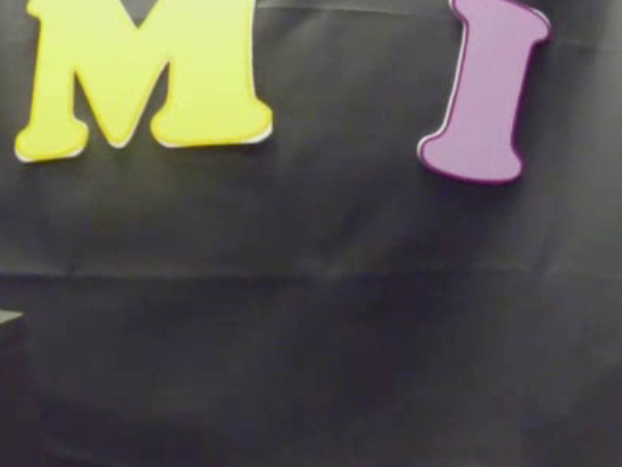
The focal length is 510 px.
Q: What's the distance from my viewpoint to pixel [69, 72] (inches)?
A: 22.8 inches.
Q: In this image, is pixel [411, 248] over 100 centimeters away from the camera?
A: No.
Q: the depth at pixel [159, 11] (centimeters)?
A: 56.8 centimeters.
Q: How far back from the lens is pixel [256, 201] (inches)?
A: 23.2 inches.
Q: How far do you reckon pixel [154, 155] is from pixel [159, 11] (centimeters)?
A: 22.0 centimeters.
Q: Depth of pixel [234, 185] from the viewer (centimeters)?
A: 58.8 centimeters.
